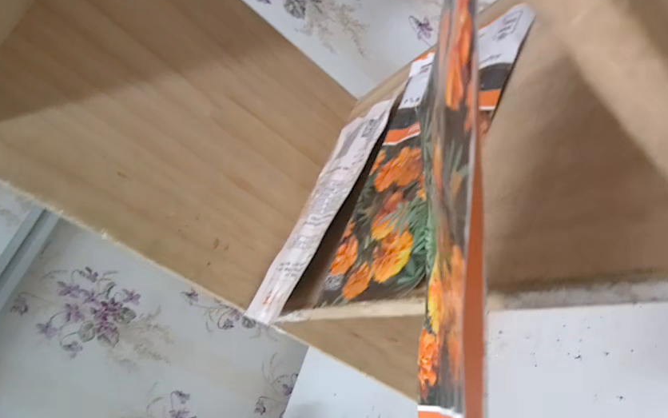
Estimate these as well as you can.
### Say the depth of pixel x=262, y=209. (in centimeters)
The camera is 45.6 cm from pixel x=262, y=209.

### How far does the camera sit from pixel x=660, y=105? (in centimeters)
Approximately 8.6 cm.

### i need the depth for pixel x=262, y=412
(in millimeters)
Somewhere near 896 mm.

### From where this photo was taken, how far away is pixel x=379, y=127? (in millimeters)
Approximately 373 mm.

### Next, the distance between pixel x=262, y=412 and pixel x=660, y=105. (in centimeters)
Best guess: 89.0 cm.

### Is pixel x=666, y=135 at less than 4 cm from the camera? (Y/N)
N

